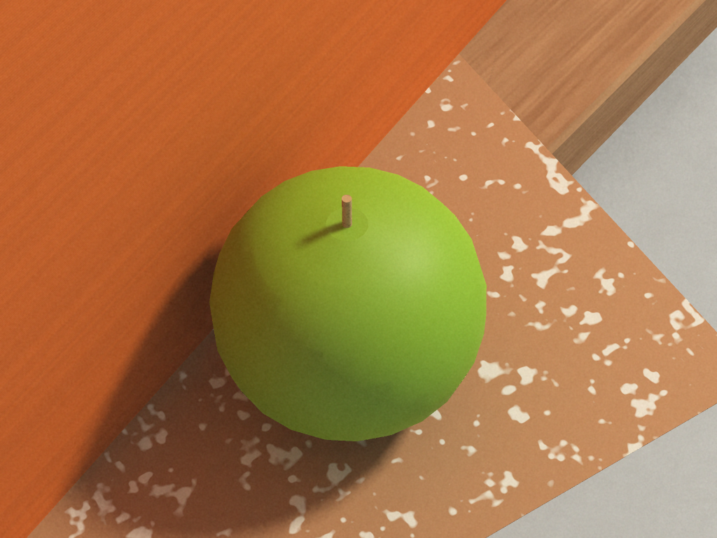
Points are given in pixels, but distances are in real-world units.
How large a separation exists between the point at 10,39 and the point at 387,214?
0.117 metres

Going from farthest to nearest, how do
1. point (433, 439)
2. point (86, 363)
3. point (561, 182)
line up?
1. point (561, 182)
2. point (433, 439)
3. point (86, 363)

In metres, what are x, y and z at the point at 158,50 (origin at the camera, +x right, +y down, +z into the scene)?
(-0.046, -0.051, 0.333)

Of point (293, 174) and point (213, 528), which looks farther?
point (293, 174)

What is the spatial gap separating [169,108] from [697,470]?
110.6 cm

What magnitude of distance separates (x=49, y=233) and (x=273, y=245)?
0.201 ft

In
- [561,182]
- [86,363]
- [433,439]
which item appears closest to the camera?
[86,363]

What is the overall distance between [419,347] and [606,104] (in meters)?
0.165

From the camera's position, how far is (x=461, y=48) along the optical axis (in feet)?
1.635

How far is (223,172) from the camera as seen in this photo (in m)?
0.388

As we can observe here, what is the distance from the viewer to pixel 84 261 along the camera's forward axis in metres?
0.348

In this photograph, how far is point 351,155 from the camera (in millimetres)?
458

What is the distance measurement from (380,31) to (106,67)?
135 mm

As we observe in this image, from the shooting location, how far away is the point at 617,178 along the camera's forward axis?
1.585m

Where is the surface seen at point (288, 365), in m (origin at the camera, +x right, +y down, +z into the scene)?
(-0.018, 0.024, 0.361)

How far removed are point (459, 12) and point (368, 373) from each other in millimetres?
168

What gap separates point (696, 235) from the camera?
153.7cm

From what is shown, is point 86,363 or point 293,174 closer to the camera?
point 86,363

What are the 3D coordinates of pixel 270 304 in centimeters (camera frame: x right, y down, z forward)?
(-2.2, 0.9, 36.1)

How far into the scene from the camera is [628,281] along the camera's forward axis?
1.440 feet

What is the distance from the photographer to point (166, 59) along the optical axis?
1.107 feet

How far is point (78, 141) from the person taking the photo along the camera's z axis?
32.1 cm

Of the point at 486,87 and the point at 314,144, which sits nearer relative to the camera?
the point at 314,144
